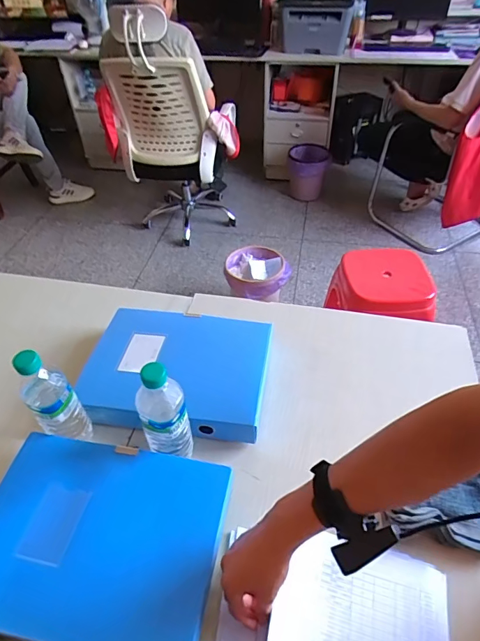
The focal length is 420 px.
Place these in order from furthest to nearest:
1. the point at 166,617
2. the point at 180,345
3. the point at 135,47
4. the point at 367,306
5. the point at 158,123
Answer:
the point at 158,123, the point at 135,47, the point at 367,306, the point at 180,345, the point at 166,617

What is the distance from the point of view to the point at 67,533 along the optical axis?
537 mm

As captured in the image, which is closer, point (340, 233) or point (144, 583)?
point (144, 583)

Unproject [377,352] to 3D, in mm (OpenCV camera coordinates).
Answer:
(284, 65, 860)

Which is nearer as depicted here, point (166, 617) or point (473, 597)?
point (166, 617)

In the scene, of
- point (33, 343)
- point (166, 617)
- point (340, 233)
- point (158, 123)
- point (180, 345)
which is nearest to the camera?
point (166, 617)

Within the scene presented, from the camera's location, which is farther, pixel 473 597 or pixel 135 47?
pixel 135 47

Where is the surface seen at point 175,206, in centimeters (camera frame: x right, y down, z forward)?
(-43.5, -76.8, 281.6)

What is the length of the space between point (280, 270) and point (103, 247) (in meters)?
1.292

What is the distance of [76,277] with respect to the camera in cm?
236.4

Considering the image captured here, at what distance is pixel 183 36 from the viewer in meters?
1.858

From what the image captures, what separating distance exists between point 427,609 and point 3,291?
3.317 ft

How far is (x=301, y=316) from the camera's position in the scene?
2.936ft

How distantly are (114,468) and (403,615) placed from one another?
0.418 meters

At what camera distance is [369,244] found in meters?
2.583

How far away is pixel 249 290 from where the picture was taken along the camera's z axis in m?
1.830

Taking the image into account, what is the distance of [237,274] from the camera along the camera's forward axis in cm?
191.8

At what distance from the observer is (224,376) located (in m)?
0.775

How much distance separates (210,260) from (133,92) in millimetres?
953

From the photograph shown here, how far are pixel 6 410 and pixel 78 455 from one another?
0.265 meters

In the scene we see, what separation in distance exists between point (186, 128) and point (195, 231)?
672 millimetres

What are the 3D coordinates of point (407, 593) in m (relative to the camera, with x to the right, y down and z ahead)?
(0.215, 0.348, 0.535)

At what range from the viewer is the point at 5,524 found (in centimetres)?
54.8
